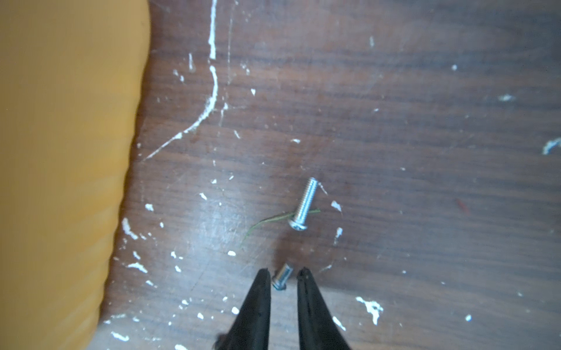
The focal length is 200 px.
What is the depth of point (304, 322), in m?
0.074
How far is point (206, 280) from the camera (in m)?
0.110
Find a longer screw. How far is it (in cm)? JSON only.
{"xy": [304, 206], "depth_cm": 9.2}
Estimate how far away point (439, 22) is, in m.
0.077
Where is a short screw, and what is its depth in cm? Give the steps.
Pixel: (280, 278)
Opposite edges: (276, 289), (287, 264)
Size in pixels = sqrt((287 - 276)^2 + (289 - 264)^2) = 27 px
Real size ≈ 1.3 cm
Depth = focal length * real size / size in pixels = 200 * 1.3 / 27 = 9.6 cm
